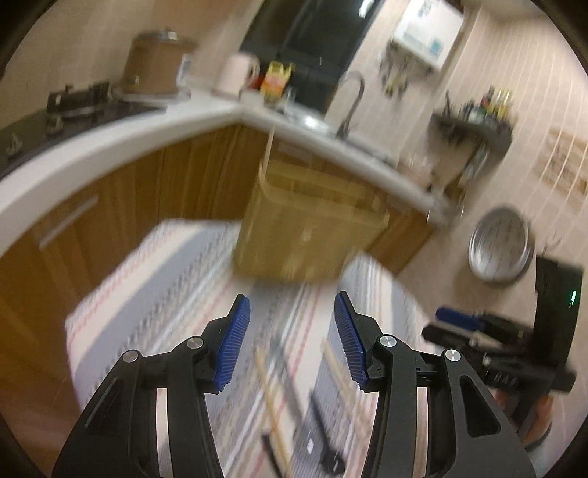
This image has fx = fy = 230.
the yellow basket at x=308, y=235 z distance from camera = 11.1 inches
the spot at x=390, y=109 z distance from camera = 45.3 inches
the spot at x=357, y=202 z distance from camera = 13.8 inches
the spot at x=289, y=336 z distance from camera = 11.2 inches
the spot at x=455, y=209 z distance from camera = 31.5 inches
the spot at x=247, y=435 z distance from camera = 6.7 inches
